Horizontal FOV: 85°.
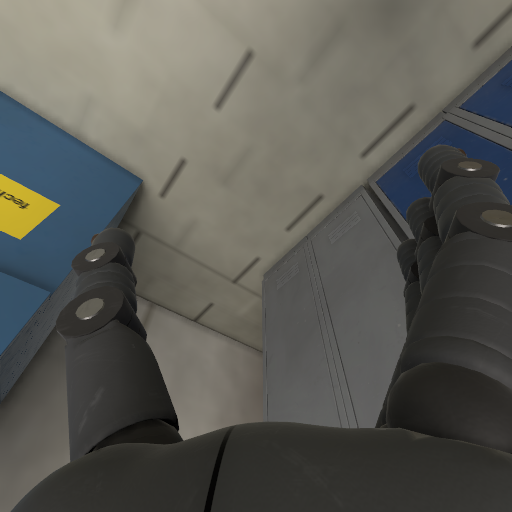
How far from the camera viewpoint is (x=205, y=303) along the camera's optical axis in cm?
148.9

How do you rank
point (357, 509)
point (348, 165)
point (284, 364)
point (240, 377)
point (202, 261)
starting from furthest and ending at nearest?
point (240, 377), point (202, 261), point (348, 165), point (284, 364), point (357, 509)

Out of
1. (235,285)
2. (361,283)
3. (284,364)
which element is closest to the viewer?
(361,283)

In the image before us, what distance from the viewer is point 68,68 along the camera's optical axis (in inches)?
33.02

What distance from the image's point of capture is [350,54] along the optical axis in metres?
0.811

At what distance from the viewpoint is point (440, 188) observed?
9.0 cm

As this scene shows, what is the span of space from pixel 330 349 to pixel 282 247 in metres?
0.577

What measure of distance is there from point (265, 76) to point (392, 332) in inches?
31.73

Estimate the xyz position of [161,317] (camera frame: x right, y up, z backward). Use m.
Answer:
(-0.500, -0.325, -1.468)

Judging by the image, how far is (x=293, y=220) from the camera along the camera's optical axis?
116.3 centimetres

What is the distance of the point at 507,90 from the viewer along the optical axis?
71.7 cm

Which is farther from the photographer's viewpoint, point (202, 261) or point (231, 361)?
point (231, 361)

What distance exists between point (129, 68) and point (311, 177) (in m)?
0.682

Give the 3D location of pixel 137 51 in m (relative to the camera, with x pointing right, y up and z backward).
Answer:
(-0.347, 0.598, -0.811)

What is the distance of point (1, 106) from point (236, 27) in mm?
740

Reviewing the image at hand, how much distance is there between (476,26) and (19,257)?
130.2 cm

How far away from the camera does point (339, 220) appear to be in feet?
3.414

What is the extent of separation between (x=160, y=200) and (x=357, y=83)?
2.635 ft

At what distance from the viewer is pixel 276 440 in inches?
1.38

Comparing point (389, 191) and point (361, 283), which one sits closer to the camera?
point (361, 283)

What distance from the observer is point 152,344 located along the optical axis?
1.341m

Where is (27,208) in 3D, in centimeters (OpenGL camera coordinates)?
(-56.0, 11.6, -68.0)

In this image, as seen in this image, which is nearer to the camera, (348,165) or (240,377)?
(348,165)
